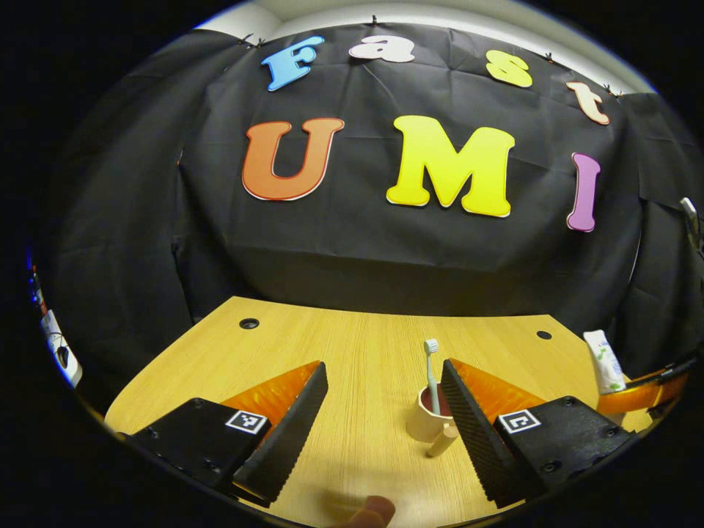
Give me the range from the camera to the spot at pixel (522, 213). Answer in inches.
Close to 21.1 in.

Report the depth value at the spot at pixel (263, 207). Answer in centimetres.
Estimated at 61.3 cm.

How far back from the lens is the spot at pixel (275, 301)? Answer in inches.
Its depth is about 26.9 in.

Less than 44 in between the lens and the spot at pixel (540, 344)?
yes

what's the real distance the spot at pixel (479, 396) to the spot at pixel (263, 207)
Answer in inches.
That's roughly 26.1 in.

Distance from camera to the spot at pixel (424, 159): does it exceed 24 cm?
yes

